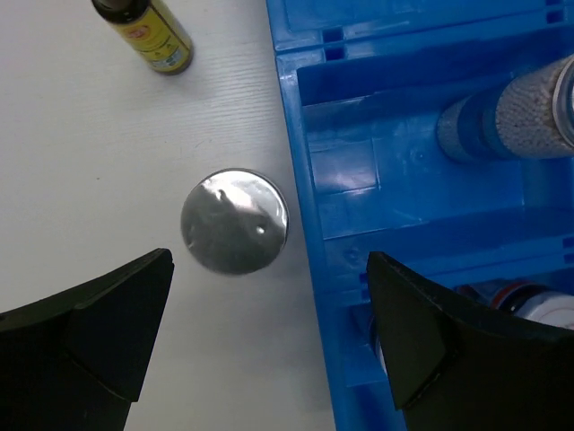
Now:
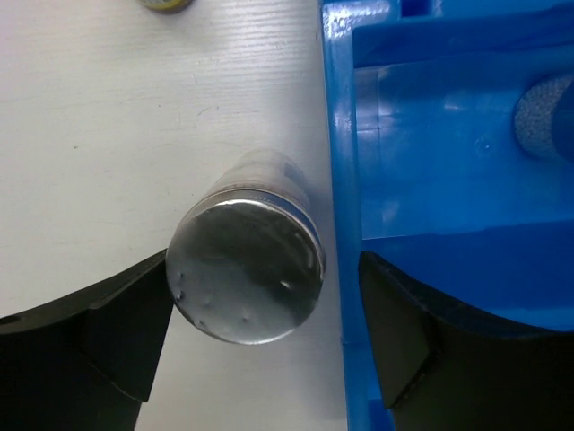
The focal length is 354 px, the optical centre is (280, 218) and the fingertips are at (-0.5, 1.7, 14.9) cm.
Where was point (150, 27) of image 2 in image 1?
[158, 85]
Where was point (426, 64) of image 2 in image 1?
[365, 99]
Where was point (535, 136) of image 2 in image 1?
[451, 143]
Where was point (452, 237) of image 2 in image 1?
[400, 230]
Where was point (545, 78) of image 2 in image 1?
[454, 102]
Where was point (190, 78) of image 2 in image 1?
[189, 120]
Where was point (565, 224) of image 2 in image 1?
[491, 212]
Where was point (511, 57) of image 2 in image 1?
[427, 90]
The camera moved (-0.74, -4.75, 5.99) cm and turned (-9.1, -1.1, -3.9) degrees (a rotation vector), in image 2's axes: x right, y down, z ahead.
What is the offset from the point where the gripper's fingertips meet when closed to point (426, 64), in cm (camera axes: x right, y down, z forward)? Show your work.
Match in image 1: (365, 99)
Lens distortion: small
Without the rotation = (365, 99) rotated by (9.1, 1.1, 3.9) degrees = (389, 38)
Parallax in x = 389 - 426 = -37 px
Pixels from centre = 389 - 280 = 109 px
Depth = (focal length · move right - pixels from centre · move ahead) / parallax = (354 · (-0.74) - 109 · 5.99) / (-37) = (-261.96 - 652.91) / (-37) = -914.87 / (-37) = 24.7 cm
Right of the camera ≈ 10.3 cm
Down from the camera ≈ -10.9 cm
Offset = (right, down, depth) - fingertips = (10.3, -10.9, 24.7) - (-0.5, 1.7, 14.9) = (10.8, -12.6, 9.8) cm
Between the fingers? no
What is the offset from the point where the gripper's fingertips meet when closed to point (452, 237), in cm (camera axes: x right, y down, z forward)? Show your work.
Match in image 1: (400, 230)
Lens distortion: small
Without the rotation = (400, 230) rotated by (9.1, 1.1, 3.9) degrees = (409, 182)
Parallax in y = 182 - 237 = -55 px
Pixels from centre = 182 - 218 = -36 px
Depth = (focal length · move down - pixels from centre · move ahead) / parallax = (354 · (-4.75) - (-36) · 5.99) / (-55) = (-1681.5 - (-215.64)) / (-55) = -1465.86 / (-55) = 26.7 cm
Right of the camera = (x - centre x) · depth / focal length = (452 - 280) · 26.7 / 354 = 13.0 cm
Down from the camera = (y - centre y) · depth / focal length = (237 - 218) · 26.7 / 354 = 1.4 cm
Offset = (right, down, depth) - fingertips = (13.0, 1.4, 26.7) - (-0.5, 1.7, 14.9) = (13.5, -0.3, 11.8) cm
Between the fingers? no
